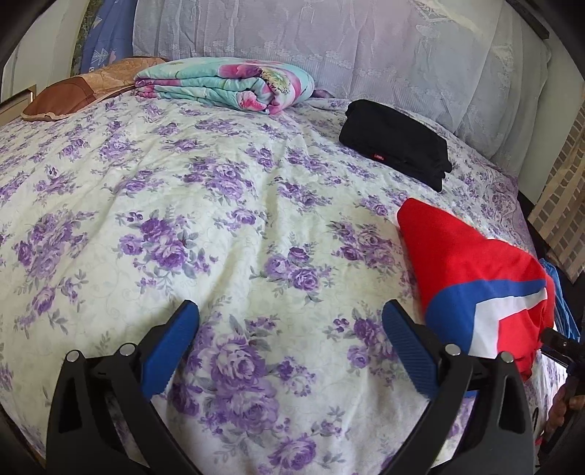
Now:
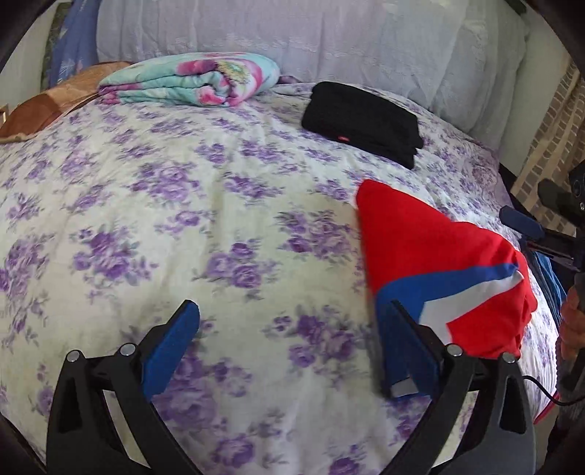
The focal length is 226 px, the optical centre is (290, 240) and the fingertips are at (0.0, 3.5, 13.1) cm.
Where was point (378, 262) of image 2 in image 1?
[426, 272]
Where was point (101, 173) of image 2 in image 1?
[146, 160]
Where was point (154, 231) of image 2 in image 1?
[214, 224]
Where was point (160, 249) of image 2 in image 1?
[219, 243]
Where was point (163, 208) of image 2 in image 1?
[220, 202]
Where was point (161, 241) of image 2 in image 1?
[220, 236]
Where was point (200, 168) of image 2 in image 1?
[251, 169]
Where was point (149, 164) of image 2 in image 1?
[200, 158]
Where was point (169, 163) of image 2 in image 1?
[222, 159]
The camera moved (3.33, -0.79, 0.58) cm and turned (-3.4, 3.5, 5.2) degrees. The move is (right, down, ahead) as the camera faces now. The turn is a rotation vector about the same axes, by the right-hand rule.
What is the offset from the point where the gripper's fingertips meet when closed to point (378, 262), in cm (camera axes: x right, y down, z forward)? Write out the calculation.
Match in image 1: (426, 272)
Lens distortion: too large to triangulate
Depth ≈ 16.5 cm
Right of the camera ≈ 6.9 cm
Down from the camera ≈ 1.7 cm
Offset = (right, down, depth) - fingertips = (6.9, 1.7, 16.5) - (0.0, 3.5, 13.1) = (6.9, -1.8, 3.4) cm
Between the fingers? no
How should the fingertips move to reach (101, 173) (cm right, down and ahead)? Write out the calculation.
Match in image 1: (146, 160)
Lens distortion: too large to triangulate
Depth ≈ 16.6 cm
Right of the camera ≈ -19.8 cm
Down from the camera ≈ -7.0 cm
Offset = (right, down, depth) - fingertips = (-19.8, -7.0, 16.6) - (0.0, 3.5, 13.1) = (-19.8, -10.5, 3.5) cm
Between the fingers? no
